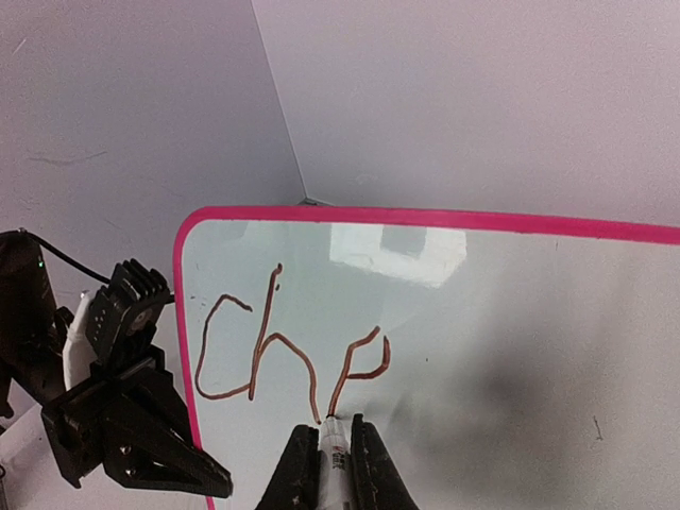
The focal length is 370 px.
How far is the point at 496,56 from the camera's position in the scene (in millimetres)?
337

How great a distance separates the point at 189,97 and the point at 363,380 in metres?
0.555

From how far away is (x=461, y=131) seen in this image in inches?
17.06

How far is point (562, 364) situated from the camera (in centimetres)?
10.0

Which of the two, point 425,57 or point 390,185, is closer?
point 425,57

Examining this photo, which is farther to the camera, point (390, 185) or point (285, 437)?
point (390, 185)

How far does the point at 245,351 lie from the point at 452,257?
0.314 feet

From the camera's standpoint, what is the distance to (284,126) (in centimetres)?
69.2

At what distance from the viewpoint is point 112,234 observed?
19.71 inches

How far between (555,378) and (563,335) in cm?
1.5

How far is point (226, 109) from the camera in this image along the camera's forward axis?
1.926 ft

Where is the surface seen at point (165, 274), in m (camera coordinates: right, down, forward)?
(-0.290, 0.033, 0.593)

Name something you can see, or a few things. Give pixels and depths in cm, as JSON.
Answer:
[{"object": "pinched marker", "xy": [333, 452], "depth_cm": 7.9}]

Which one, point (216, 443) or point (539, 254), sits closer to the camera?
point (539, 254)

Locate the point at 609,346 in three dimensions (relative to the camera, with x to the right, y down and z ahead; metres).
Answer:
(0.089, 0.029, 0.092)

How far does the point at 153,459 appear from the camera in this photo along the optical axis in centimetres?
17.8

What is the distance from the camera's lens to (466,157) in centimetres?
45.2

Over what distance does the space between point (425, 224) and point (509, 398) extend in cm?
6.6
